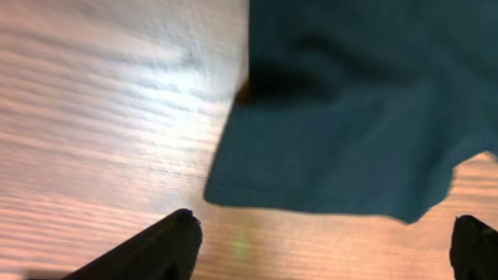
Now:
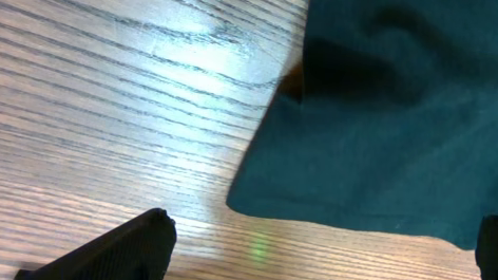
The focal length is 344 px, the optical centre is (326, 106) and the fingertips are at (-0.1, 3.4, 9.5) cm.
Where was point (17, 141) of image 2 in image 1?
[31, 157]
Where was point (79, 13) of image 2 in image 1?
[80, 53]
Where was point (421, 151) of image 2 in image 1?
[353, 140]
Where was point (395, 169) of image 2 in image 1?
[336, 156]
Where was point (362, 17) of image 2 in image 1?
[288, 42]
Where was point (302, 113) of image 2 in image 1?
[254, 118]
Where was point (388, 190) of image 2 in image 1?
[335, 175]
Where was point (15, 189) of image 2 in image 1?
[27, 200]
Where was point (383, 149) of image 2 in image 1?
[323, 140]
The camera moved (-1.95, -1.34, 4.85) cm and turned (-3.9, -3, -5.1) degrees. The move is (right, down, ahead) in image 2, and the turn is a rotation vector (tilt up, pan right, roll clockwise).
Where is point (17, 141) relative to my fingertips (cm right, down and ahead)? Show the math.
Match in image 1: (31, 157)
Lens distortion: small
Corrected for the turn = (31, 157) rotated by (3.9, 3, 5.1) degrees = (60, 107)
Disparity in x = 60 - 17 = 43 px
Pixels from centre = 60 - 326 = -266 px
Depth = (focal length * move right - pixels from centre * move ahead) / disparity = (344 * (-1.95) - (-266) * 4.85) / 43 = (-670.8 - (-1290.1)) / 43 = 619.3 / 43 = 14.4 cm
Right of the camera: about -13.1 cm
Down from the camera: about 1.5 cm
From the fingertips = (right, down, depth) - fingertips = (-13.1, 1.5, 14.4) - (-0.1, 3.4, 9.5) = (-13.0, -1.9, 4.9) cm
Would closing now pinch that exact spot? no
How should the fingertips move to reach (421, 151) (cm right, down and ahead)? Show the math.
Match in image 1: (353, 140)
Lens distortion: small
Corrected for the turn = (353, 140) rotated by (3.9, 3, 5.1) degrees = (369, 120)
Disparity in x = 369 - 421 = -52 px
Pixels from centre = 369 - 326 = 43 px
Depth = (focal length * move right - pixels from centre * move ahead) / disparity = (344 * (-1.95) - 43 * 4.85) / (-52) = (-670.8 - 208.55) / (-52) = -879.35 / (-52) = 16.9 cm
Right of the camera = (x - centre x) * depth / focal length = (421 - 326) * 16.9 / 344 = 4.7 cm
Down from the camera = (y - centre y) * depth / focal length = (151 - 106) * 16.9 / 344 = 2.2 cm
From the fingertips = (right, down, depth) - fingertips = (4.7, 2.2, 16.9) - (-0.1, 3.4, 9.5) = (4.8, -1.2, 7.4) cm
Would closing now pinch that exact spot? no
